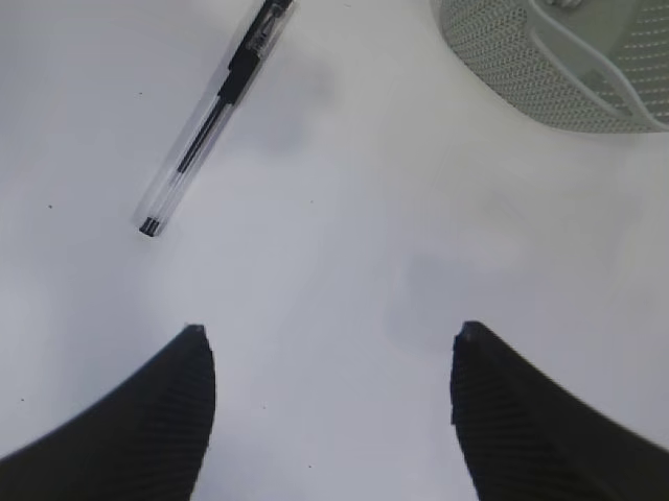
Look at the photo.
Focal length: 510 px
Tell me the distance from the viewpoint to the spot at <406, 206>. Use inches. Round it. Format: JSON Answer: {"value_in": 13}
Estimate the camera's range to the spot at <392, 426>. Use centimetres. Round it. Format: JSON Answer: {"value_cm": 32}
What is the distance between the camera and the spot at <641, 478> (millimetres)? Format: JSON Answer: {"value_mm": 62}
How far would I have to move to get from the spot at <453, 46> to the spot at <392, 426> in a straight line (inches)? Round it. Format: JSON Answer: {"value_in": 9}
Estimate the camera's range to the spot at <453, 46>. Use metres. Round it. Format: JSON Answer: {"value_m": 0.32}
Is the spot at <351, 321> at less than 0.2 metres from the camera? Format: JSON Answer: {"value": false}
